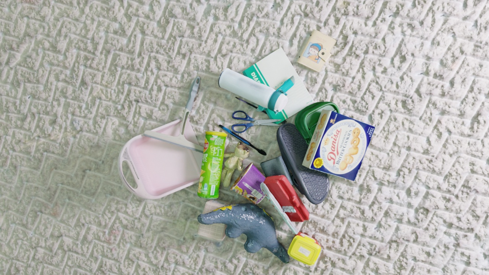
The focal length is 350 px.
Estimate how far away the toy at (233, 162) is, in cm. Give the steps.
Edges: (243, 143), (223, 186)
Real size across the view ~ 15.7 cm
Size in pixels = sqrt((243 - 223)**2 + (186 - 143)**2) = 47 px
Depth = focal length * real size / size in pixels = 350 * 15.7 / 47 = 116.9 cm
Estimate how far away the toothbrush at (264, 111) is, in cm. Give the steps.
Edges: (235, 97), (286, 122)
Real size across the view ~ 18.5 cm
Size in pixels = sqrt((286 - 235)**2 + (122 - 97)**2) = 57 px
Depth = focal length * real size / size in pixels = 350 * 18.5 / 57 = 113.6 cm
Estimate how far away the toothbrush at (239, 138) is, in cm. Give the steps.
Edges: (218, 124), (266, 155)
Real size across the view ~ 18.8 cm
Size in pixels = sqrt((266 - 218)**2 + (155 - 124)**2) = 57 px
Depth = focal length * real size / size in pixels = 350 * 18.8 / 57 = 115.4 cm
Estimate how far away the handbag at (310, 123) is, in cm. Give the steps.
Edges: (334, 103), (302, 136)
Real size across the view ~ 14.3 cm
Size in pixels = sqrt((334 - 302)**2 + (136 - 103)**2) = 46 px
Depth = focal length * real size / size in pixels = 350 * 14.3 / 46 = 108.8 cm
